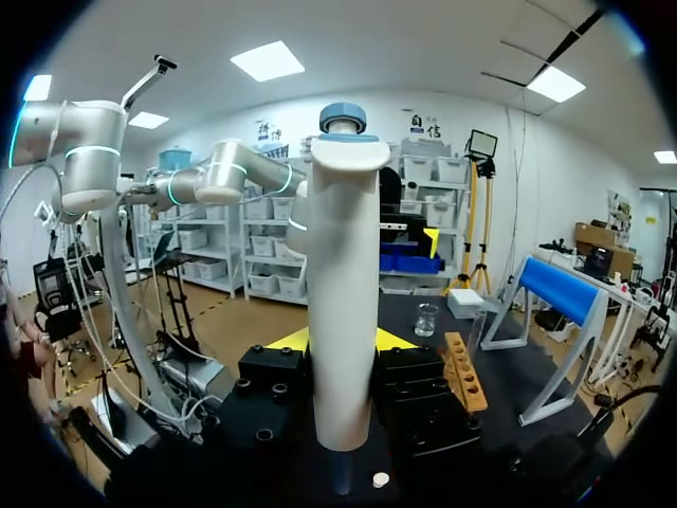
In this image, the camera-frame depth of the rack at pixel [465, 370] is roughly 12.6 in.
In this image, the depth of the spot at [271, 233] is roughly 109.5 in.
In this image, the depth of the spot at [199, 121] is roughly 108.0 in.
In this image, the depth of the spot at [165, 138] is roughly 119.8 in.
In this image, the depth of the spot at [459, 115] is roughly 82.0 in.
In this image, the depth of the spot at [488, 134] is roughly 55.4 in.
